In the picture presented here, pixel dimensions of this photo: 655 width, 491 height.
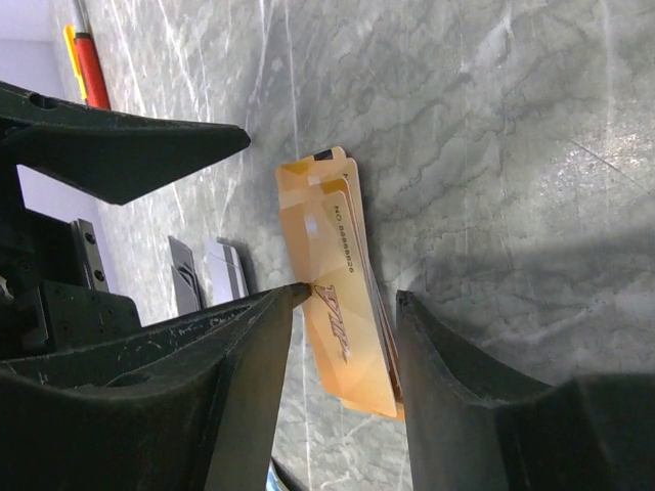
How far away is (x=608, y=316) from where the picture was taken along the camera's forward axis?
94 mm

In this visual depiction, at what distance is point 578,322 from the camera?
0.329 ft

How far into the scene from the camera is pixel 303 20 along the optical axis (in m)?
0.16

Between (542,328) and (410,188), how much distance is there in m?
0.06

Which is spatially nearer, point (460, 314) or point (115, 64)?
point (460, 314)

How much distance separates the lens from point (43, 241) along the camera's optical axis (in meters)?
0.20

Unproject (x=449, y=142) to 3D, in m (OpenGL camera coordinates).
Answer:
(0.034, 0.028, -0.120)

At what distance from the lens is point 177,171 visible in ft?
0.72

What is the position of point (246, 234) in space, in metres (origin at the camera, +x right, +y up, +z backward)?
(-0.046, 0.006, -0.257)

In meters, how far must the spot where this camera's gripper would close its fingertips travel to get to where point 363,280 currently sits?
0.01

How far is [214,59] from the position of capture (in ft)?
0.77

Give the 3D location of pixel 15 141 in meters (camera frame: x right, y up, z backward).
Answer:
(-0.114, 0.038, -0.170)

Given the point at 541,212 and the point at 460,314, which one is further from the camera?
the point at 460,314

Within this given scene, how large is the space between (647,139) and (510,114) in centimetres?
3.1

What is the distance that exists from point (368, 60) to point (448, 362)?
0.10m

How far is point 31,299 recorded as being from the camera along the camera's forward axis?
0.17 metres

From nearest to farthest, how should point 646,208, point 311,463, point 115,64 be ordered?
point 646,208
point 311,463
point 115,64

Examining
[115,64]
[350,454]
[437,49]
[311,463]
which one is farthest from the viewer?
[115,64]

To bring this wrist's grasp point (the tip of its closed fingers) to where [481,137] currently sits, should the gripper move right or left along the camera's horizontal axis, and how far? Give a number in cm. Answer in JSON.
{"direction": "right", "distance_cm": 3.4}

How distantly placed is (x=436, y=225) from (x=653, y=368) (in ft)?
0.21

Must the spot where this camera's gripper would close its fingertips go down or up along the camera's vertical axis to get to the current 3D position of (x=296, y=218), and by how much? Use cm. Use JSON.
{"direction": "up", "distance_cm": 2.9}

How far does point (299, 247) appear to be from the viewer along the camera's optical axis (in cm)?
19.2

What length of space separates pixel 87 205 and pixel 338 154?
76.4 centimetres

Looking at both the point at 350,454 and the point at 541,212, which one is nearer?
the point at 541,212

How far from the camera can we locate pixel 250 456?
0.311 feet

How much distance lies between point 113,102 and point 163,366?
46.3cm

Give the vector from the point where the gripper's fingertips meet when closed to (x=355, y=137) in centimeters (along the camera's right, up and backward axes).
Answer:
(0.5, 5.5, -0.4)
